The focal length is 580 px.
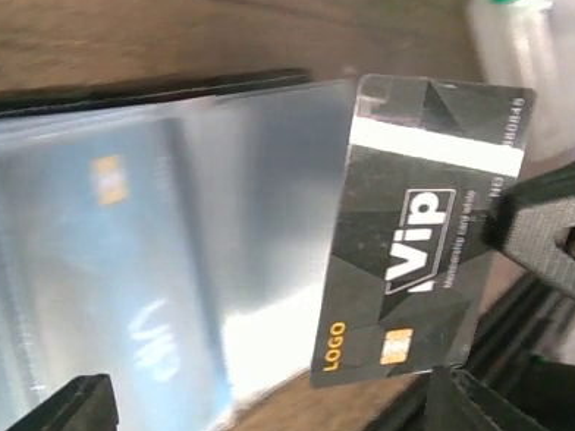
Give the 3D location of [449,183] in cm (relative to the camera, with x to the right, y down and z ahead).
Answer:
(4.2, -0.8, 15.1)

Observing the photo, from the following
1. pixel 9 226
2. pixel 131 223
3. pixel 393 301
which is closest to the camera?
pixel 9 226

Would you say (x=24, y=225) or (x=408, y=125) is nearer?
(x=24, y=225)

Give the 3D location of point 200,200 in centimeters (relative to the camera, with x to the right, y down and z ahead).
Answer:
(-2.4, -0.4, 15.8)

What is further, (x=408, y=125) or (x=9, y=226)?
(x=408, y=125)

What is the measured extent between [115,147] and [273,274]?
0.068 metres

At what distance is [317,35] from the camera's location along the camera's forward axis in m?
0.226

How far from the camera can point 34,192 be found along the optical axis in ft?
0.377

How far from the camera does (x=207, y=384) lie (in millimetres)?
161

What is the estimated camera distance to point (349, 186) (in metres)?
0.142

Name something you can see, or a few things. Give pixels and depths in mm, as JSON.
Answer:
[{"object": "blue credit card", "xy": [109, 295], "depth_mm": 131}]

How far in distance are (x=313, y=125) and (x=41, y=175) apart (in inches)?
4.01

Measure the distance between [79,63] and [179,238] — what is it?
0.166 feet

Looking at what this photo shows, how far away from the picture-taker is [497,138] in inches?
5.94

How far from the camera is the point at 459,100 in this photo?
14.4 centimetres

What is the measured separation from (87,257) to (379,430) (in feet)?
0.630

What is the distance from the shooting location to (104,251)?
13.0 cm

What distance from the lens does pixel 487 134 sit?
0.149m
